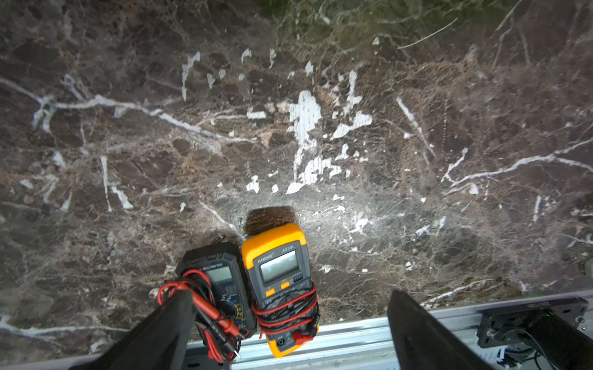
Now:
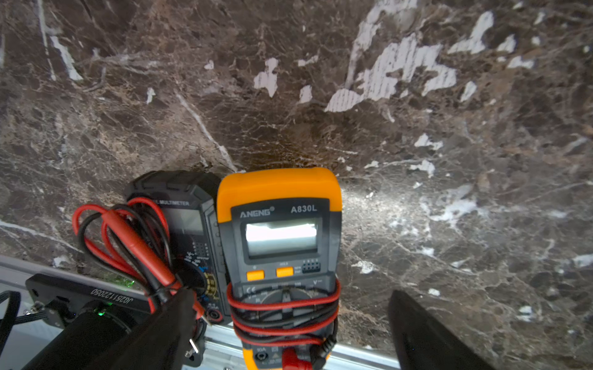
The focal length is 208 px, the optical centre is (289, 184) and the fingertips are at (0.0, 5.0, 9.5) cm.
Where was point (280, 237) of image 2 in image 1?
[279, 266]
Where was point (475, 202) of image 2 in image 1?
[367, 218]
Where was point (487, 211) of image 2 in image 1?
[373, 221]
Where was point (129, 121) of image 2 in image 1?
[167, 224]
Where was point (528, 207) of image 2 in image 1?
[389, 215]
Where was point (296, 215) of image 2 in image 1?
[285, 252]
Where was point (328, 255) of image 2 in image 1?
[305, 268]
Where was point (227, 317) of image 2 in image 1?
[252, 330]
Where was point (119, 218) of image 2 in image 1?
[186, 286]
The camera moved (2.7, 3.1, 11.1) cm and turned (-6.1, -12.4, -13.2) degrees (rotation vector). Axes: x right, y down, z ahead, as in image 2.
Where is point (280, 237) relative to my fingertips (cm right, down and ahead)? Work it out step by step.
Match in image 1: (279, 266)
Lens distortion: small
With the camera's turn undone = (279, 266) rotated by (6.1, 12.4, 13.2) degrees = (308, 243)
Disparity in x = 308 − 280 = 28 px
Pixels from centre = 308 − 289 = 19 px
Depth = (focal length × move right − pixels from centre × move ahead) ÷ disparity = (208 × 2.7 − 19 × 11.1) ÷ 28 = (561.6 − 210.9) ÷ 28 = 350.7 ÷ 28 = 12.5 cm
Right of the camera ≈ -0.5 cm
Down from the camera ≈ 3.0 cm
Offset = (right, down, depth) − fingertips = (-0.5, 3.0, 12.5) − (0.0, 5.0, 9.5) = (-0.5, -2.0, 3.0) cm
Is that point where the fingertips would close? no
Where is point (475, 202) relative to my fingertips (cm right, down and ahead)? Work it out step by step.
Match in image 1: (367, 218)
Lens distortion: small
With the camera's turn undone = (367, 218) rotated by (6.1, 12.4, 13.2) degrees = (413, 222)
Disparity in x = 413 − 475 = -62 px
Pixels from centre = 413 − 289 = 124 px
Depth = (focal length × move right − pixels from centre × move ahead) ÷ disparity = (208 × 2.7 − 124 × 11.1) ÷ (-62) = (561.6 − 1376.4) ÷ (-62) = -814.8 ÷ (-62) = 13.1 cm
Right of the camera = (x − centre x) × depth ÷ focal length = (475 − 289) × 13.1 ÷ 208 = 11.7 cm
Down from the camera = (y − centre y) × depth ÷ focal length = (202 − 184) × 13.1 ÷ 208 = 1.1 cm
Offset = (right, down, depth) − fingertips = (11.7, 1.1, 13.1) − (0.0, 5.0, 9.5) = (11.7, -3.9, 3.6) cm
Is that point where the fingertips would close? no
